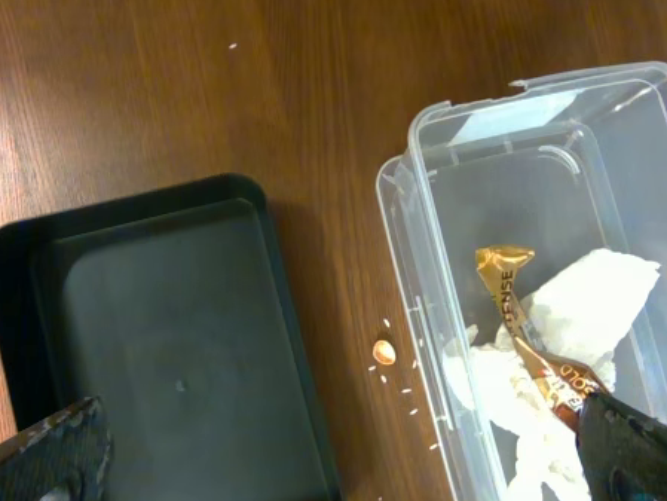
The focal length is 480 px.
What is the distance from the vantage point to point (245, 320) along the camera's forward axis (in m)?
0.36

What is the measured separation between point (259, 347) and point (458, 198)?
195 mm

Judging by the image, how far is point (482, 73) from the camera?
403 mm

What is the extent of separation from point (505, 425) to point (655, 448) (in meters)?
0.32

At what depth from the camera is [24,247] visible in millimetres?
342

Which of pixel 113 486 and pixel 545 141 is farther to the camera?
pixel 545 141

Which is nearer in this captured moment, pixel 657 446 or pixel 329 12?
pixel 657 446

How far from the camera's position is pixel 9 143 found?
0.36 m

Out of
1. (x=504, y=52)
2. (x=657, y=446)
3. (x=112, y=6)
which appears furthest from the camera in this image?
(x=504, y=52)

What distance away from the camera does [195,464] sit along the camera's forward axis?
1.146 ft

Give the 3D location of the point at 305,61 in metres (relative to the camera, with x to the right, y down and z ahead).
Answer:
(-0.022, -0.152, 0.389)

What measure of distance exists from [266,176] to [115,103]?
12.7 centimetres

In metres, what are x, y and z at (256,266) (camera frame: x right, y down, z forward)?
(-0.058, 0.012, 0.366)

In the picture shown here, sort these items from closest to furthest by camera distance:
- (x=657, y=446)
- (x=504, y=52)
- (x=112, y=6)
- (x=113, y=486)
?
(x=657, y=446) < (x=113, y=486) < (x=112, y=6) < (x=504, y=52)

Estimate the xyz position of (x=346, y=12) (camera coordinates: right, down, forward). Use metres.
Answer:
(0.011, -0.196, 0.397)

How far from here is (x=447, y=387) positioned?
1.195ft

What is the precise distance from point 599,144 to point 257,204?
280 mm

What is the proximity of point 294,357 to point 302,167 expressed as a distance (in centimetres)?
14.6

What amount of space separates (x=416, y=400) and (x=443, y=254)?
0.470ft

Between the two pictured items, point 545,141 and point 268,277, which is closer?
point 268,277

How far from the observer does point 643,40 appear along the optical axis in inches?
16.60

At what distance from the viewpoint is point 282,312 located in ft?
1.20

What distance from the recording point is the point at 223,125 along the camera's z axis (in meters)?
0.38
